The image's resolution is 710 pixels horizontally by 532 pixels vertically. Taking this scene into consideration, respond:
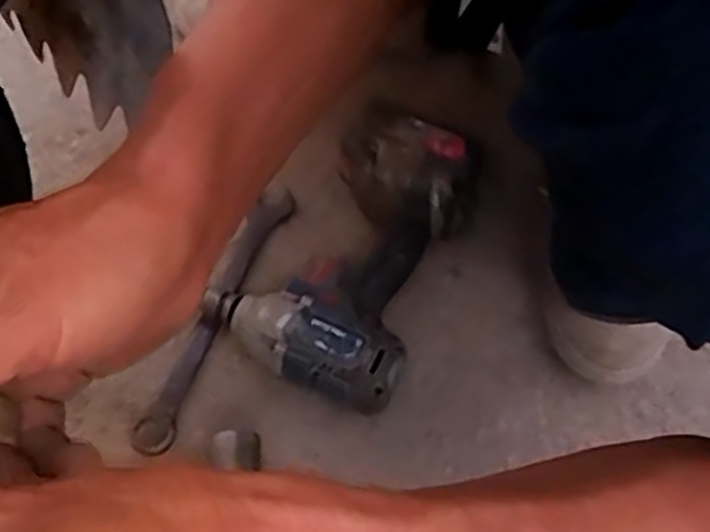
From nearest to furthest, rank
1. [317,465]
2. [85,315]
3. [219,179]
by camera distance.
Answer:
[85,315], [219,179], [317,465]

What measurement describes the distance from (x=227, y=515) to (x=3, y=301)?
0.089 m

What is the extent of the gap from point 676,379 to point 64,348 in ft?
1.567

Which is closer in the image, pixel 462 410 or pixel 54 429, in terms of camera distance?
pixel 54 429

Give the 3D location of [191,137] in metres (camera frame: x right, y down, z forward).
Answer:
(-0.058, -0.046, 0.255)

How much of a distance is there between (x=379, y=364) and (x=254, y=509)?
0.973ft

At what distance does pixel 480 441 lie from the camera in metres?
0.529

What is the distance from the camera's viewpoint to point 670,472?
0.257 meters

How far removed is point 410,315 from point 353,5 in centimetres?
28.6

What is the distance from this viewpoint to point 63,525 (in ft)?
0.569

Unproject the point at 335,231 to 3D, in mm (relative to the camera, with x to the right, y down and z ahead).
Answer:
(-17, -30, 622)

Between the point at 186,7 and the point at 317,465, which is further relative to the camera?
the point at 186,7

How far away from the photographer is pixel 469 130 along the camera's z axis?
693mm

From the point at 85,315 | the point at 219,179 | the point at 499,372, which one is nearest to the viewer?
the point at 85,315

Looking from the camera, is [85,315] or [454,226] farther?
[454,226]

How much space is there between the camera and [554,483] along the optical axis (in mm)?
254

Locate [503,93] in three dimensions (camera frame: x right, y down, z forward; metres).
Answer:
(0.146, -0.169, 0.702)

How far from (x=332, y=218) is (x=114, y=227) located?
404 millimetres

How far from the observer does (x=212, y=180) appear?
0.847ft

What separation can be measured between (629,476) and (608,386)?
296mm

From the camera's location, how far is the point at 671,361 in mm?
558

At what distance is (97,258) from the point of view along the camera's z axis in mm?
223

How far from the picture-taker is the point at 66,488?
0.615ft
